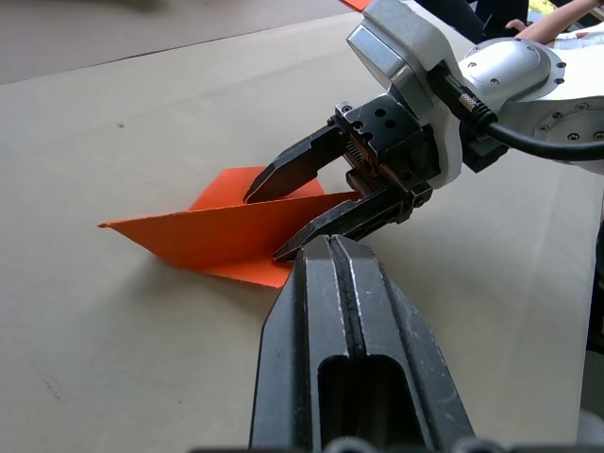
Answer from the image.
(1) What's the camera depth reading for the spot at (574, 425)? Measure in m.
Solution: 0.211m
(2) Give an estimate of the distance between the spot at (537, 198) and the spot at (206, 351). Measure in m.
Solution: 0.355m
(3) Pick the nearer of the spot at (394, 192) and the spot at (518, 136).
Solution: the spot at (518, 136)
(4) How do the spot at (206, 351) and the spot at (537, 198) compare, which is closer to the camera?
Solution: the spot at (206, 351)
